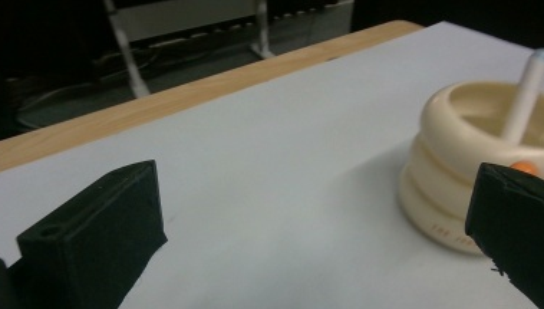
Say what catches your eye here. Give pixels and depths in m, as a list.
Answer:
- holder (482,154): 0.174 m

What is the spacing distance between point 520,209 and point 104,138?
1.228 ft

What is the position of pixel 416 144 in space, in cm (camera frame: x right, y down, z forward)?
(10.9, -0.8, 22.9)

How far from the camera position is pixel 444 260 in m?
0.223

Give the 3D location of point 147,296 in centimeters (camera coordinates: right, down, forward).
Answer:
(-8.6, 9.8, 21.5)

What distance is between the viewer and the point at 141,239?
0.079 m

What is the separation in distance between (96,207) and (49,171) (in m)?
0.309

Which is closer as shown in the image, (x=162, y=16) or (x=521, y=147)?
(x=521, y=147)

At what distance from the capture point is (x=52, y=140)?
381mm

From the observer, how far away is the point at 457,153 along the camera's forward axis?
0.184 meters

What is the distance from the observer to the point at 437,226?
0.220 m

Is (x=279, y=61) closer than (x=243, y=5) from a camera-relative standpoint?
Yes

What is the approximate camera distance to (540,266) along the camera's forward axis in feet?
0.213

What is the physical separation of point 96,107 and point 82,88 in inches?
9.55

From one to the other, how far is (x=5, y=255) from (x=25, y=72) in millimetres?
1722

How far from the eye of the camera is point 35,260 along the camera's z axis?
0.057 meters

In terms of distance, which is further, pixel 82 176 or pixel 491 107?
pixel 82 176

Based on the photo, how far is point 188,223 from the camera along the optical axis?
0.259 m
